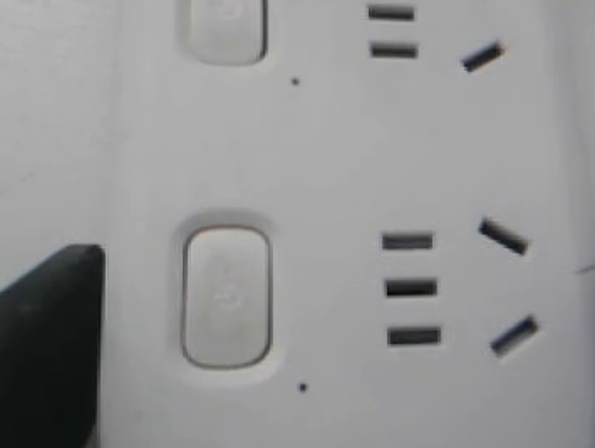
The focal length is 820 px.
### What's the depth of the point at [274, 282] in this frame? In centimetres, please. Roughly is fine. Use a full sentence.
The photo places the point at [274, 282] at a depth of 11 centimeters.

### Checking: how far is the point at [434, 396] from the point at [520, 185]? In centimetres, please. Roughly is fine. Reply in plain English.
Straight-line distance, the point at [434, 396] to the point at [520, 185]: 3 centimeters.

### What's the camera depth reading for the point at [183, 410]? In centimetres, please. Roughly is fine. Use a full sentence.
The point at [183, 410] lies at roughly 11 centimeters from the camera.

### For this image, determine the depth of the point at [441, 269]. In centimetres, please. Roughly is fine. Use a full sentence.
Relative to the camera, the point at [441, 269] sits at a depth of 11 centimeters.

